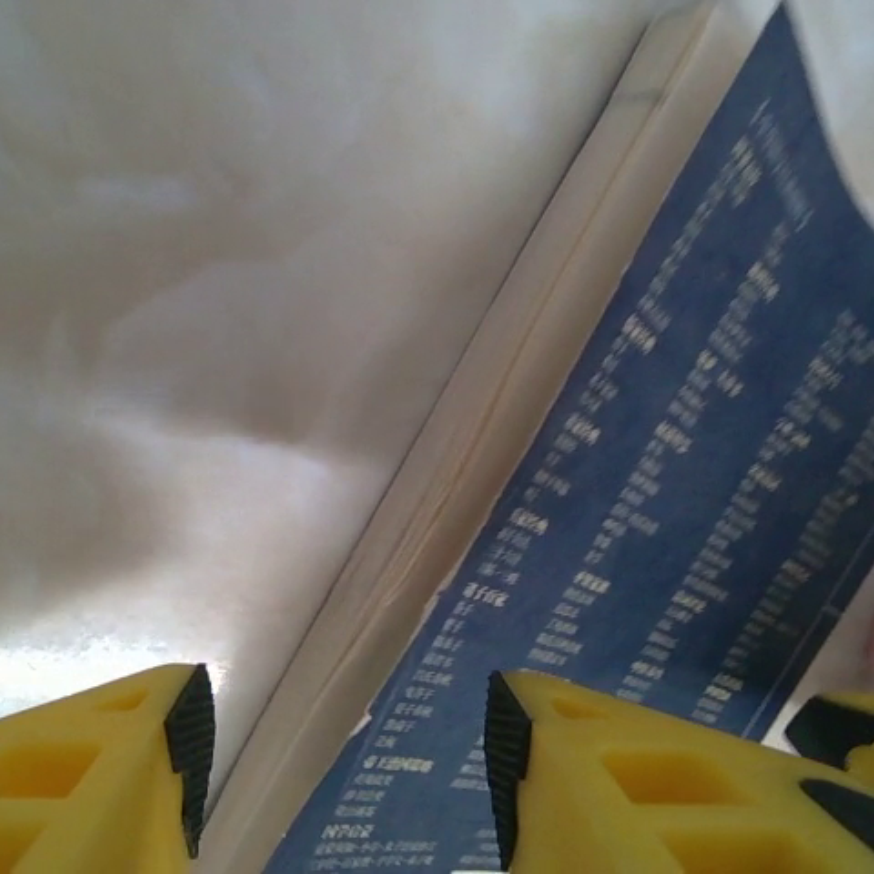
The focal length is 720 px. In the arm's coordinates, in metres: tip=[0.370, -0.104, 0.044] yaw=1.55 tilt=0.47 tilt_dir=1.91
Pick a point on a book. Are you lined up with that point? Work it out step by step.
Book: at (674, 450)
Spot straight below the gripper: (273, 600)
Offset right in the picture ≈ 0.073 m
Offset up in the picture ≈ 0.021 m
Picture right, in the arm's axes = (cos(yaw), sin(yaw)) = (cos(1.55), sin(1.55)) = (0.021, 1.000)
Picture up, in the arm's axes = (-sin(yaw), cos(yaw)) = (-1.000, 0.021)
Move = offset right × picture right + offset up × picture up = 0.073 × (0.021, 1.000) + 0.021 × (-1.000, 0.021) = (-0.019, 0.073) m
Target = tip + move = (0.370, -0.104) + (-0.019, 0.073) = (0.351, -0.031) m
Distance to move = √((-0.019)² + 0.073²) = 0.075 m
Lined up (within 0.02 m)? 0.075 ≥ 0.02, so no
